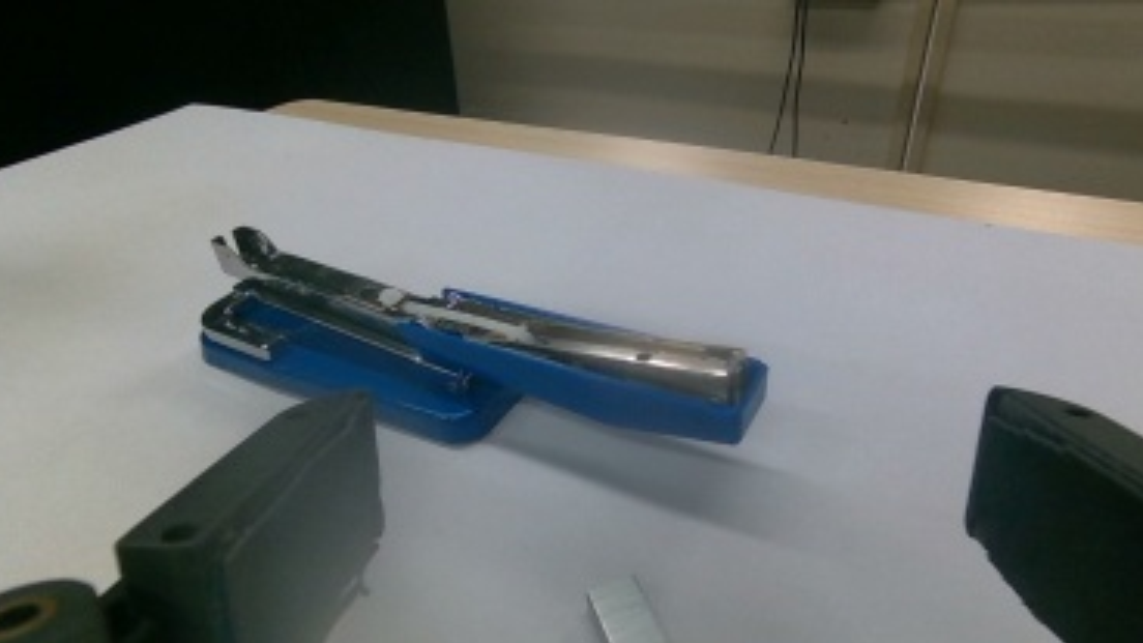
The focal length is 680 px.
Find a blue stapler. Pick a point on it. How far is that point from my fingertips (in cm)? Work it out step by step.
Where the fingertips would meet: pixel (667, 411), depth ≈ 11.2 cm
Blue stapler: pixel (315, 330), depth ≈ 23.6 cm
Forward = object depth − fingertip depth = 23.6 − 11.2 = 12.4 cm
Right of the fingertips ≈ -11.4 cm
Down from the fingertips ≈ -2.1 cm
Straight-line distance = √(forward² + right² + down²) = √(12.4² + (-11.4)² + (-2.1)²) = 17.0 cm
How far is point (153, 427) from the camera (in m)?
0.229
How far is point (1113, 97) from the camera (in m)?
1.125
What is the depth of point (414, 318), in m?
0.215
